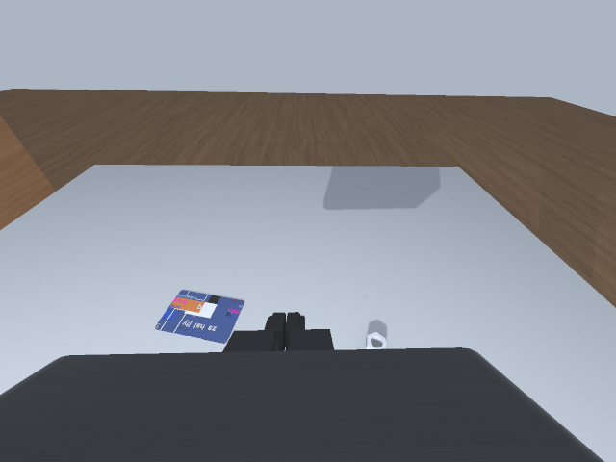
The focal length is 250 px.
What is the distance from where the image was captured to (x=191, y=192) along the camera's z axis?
19.41 inches

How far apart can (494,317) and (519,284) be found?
0.08 meters

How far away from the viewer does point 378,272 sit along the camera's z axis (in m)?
0.34

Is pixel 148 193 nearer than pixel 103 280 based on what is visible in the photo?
No

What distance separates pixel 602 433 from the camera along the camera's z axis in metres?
0.21

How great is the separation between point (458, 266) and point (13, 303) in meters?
0.57

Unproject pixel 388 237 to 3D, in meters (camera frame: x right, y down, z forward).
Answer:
(0.131, 0.010, 0.402)

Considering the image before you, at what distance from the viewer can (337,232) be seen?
1.342ft

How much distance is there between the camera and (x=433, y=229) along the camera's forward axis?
42.0 cm

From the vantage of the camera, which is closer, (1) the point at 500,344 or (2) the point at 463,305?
(1) the point at 500,344

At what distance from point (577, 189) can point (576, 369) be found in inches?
94.21

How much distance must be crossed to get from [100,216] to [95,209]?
29 millimetres

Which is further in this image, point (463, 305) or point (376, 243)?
point (376, 243)

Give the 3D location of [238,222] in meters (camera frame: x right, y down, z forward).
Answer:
(-0.120, -0.014, 0.423)

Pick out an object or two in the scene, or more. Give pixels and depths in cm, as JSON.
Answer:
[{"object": "nut", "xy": [377, 339], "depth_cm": 26.6}, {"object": "card", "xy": [201, 316], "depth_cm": 28.7}]

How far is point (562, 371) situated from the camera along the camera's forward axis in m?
0.25

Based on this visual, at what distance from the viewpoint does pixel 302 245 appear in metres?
0.38

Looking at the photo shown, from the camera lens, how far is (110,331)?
27.2cm
